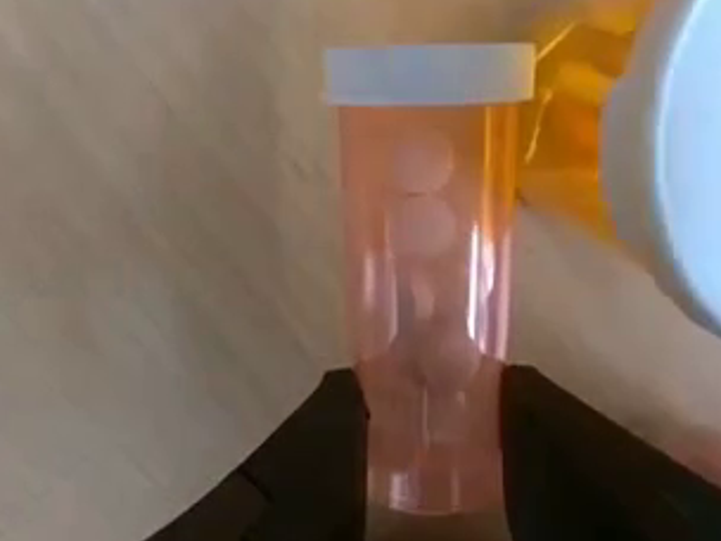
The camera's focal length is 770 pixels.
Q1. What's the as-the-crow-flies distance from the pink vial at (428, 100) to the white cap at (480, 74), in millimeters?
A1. 7 millimeters.

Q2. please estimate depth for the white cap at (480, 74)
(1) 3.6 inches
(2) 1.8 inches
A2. 1

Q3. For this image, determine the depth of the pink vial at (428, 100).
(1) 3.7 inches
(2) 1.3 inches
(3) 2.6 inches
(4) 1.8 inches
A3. 1

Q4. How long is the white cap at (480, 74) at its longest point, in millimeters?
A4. 25 millimeters.

